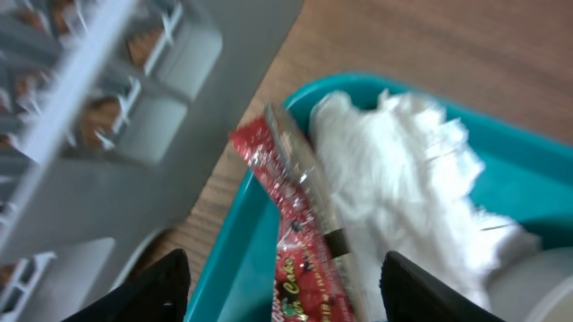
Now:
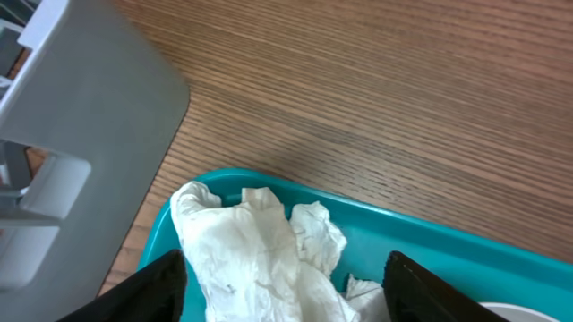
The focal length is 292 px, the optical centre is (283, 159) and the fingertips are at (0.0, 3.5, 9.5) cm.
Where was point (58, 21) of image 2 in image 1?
out of view
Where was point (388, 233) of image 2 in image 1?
[515, 162]
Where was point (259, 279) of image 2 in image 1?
[410, 193]
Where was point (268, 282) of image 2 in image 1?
[419, 199]
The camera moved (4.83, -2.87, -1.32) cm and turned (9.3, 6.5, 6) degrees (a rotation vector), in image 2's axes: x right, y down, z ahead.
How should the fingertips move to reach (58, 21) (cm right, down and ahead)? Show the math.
In image 1: out of view, so can't triangulate
Depth ≈ 10.3 cm
Right of the camera ≈ -8.1 cm
Down from the camera ≈ -5.0 cm
From the fingertips = (right, down, depth) - fingertips = (-8.1, -5.0, 10.3) - (0.0, 3.5, 9.5) = (-8.1, -8.5, 0.8) cm
Between the fingers? no
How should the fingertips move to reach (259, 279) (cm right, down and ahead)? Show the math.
In image 1: (410, 193)
Lens distortion: small
Corrected for the turn = (410, 193) rotated by (-9.3, -6.5, -6) degrees = (380, 228)
Shift in x = 380 - 259 = 121 px
Pixels from centre = 380 - 283 = 97 px
Depth = (focal length × move right - pixels from centre × move ahead) / shift = (292 × 4.83 - 97 × (-1.32)) / 121 = (1410.36 - (-128.04)) / 121 = 1538.4 / 121 = 12.7 cm
Right of the camera = (x - centre x) × depth / focal length = (259 - 283) × 12.7 / 292 = -1.0 cm
Down from the camera = (y - centre y) × depth / focal length = (279 - 159) × 12.7 / 292 = 5.2 cm
From the fingertips = (right, down, depth) - fingertips = (-1.0, 5.2, 12.7) - (0.0, 3.5, 9.5) = (-1.0, 1.7, 3.2) cm
Between the fingers? no
